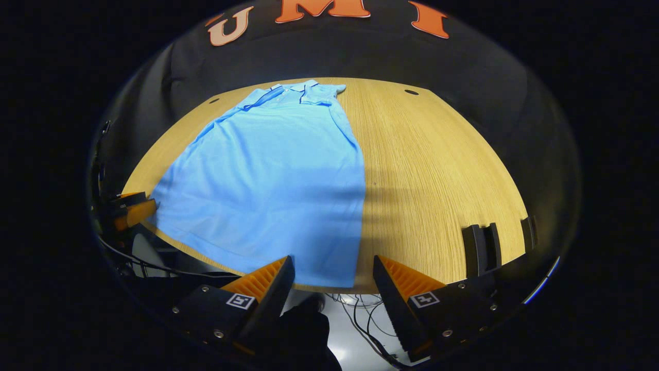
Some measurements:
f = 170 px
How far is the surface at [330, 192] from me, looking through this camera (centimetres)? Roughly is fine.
Approx. 18 cm.
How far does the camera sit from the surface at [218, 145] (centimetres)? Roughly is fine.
Approx. 25 cm.
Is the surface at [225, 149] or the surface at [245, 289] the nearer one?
The surface at [245, 289].
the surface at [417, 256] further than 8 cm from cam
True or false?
True.
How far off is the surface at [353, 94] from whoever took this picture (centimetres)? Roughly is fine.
Approx. 39 cm.
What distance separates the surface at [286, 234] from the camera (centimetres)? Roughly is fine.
Approx. 15 cm.
